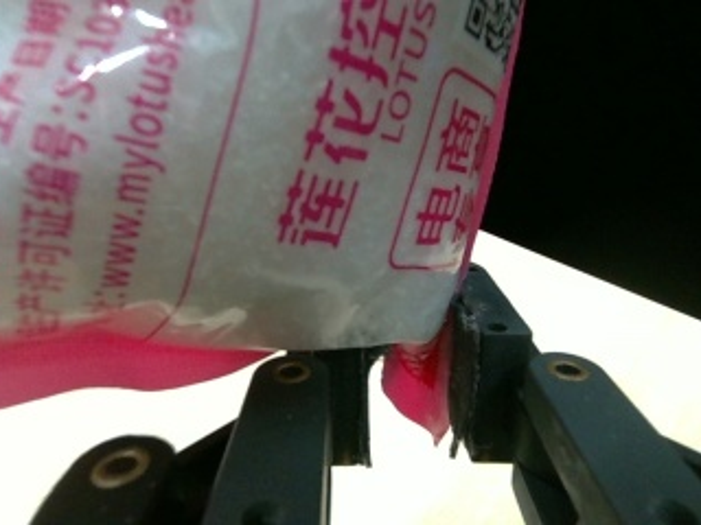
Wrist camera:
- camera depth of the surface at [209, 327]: 6.8 centimeters.
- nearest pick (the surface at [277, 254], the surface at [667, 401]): The surface at [277, 254].
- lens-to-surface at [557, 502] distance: 6.6 centimeters.
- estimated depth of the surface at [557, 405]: 6.2 centimeters.
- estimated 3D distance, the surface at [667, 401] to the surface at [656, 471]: 22.4 centimeters.
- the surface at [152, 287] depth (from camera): 6.1 centimeters.
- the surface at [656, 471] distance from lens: 5.0 centimeters.
